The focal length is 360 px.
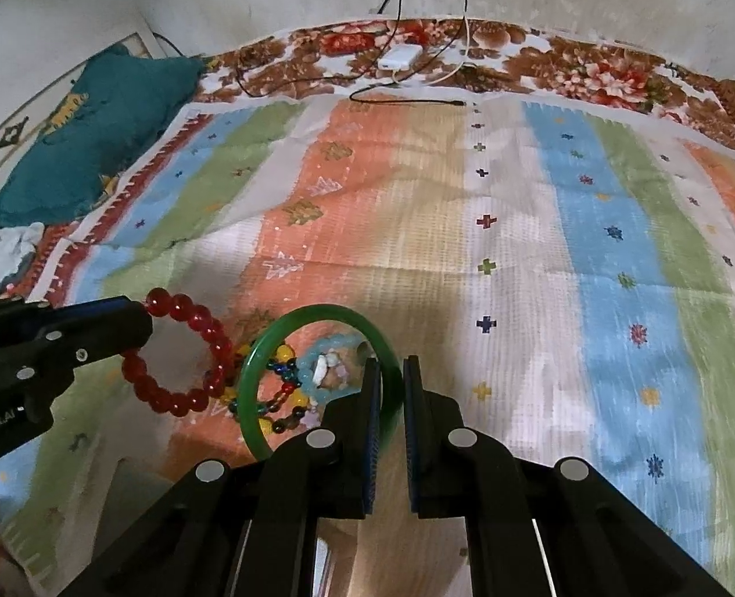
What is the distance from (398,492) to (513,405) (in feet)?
0.325

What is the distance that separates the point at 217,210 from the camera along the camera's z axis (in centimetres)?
41.0

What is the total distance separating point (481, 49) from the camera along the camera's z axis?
622 millimetres

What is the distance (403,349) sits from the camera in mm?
268

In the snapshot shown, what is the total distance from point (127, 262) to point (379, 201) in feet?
1.057

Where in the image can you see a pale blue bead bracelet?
(329, 364)

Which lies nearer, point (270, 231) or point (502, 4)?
point (270, 231)

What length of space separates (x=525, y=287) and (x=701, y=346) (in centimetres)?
18.7

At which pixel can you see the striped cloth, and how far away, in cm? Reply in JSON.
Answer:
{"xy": [573, 266], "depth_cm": 28.4}

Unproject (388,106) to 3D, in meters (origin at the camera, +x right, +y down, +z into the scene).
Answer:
(0.030, -0.309, 0.517)

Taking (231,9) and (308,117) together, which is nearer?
(308,117)

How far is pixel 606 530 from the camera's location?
46 mm

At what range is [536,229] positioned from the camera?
315 mm

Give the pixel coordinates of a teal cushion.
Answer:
[90, 138]

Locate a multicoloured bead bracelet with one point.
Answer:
(282, 394)

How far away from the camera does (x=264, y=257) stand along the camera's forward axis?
0.349 metres

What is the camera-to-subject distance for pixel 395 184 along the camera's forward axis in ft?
1.262

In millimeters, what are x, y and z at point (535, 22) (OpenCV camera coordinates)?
(407, -692, 621)

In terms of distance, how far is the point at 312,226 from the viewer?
14.19 inches

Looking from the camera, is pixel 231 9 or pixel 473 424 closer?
pixel 473 424

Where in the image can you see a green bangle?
[305,321]

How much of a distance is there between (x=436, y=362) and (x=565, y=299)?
12.3cm
